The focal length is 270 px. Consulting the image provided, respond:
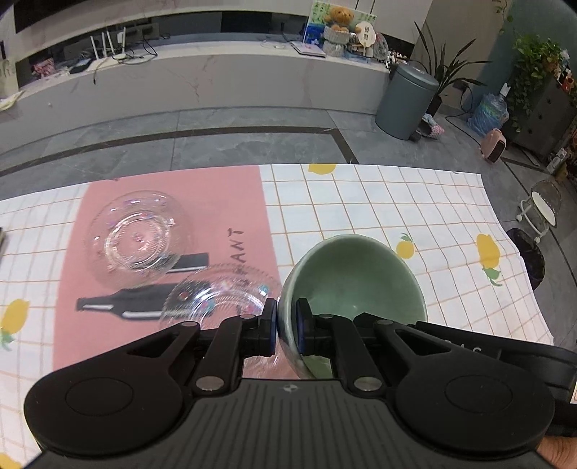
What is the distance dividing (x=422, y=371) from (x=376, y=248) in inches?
4.70

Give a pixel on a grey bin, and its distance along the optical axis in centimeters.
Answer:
[405, 101], 117.9 centimeters

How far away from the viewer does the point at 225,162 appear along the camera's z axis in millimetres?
1013

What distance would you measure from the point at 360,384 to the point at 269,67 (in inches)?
54.09

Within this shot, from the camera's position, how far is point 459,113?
181.2 centimetres

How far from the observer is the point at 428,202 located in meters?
0.456

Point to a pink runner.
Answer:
[207,204]

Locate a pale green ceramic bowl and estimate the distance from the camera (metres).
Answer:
(351, 274), 0.185 metres

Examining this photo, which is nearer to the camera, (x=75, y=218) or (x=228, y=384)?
(x=228, y=384)

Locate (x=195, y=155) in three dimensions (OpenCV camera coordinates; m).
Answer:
(-0.379, -0.349, 1.008)

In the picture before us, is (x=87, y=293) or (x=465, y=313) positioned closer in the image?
(x=87, y=293)

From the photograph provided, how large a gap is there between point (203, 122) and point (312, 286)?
1.213 meters

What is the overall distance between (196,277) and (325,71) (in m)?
1.299

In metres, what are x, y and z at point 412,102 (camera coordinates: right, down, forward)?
(0.632, -0.726, 1.165)

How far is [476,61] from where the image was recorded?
1273mm

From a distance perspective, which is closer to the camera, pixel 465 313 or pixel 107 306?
pixel 107 306

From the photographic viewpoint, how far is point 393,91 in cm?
120.2

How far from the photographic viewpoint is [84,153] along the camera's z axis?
925 mm

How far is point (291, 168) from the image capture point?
0.435 meters

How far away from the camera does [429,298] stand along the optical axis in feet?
1.121
